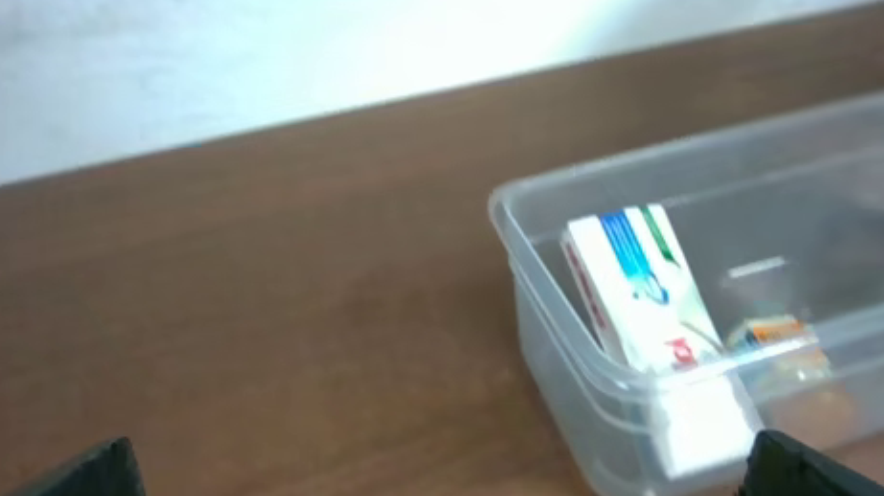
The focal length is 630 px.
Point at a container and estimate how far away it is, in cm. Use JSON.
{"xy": [794, 190], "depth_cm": 35.0}
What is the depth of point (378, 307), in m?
0.383
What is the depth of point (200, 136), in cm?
57.3
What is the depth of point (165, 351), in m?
0.369
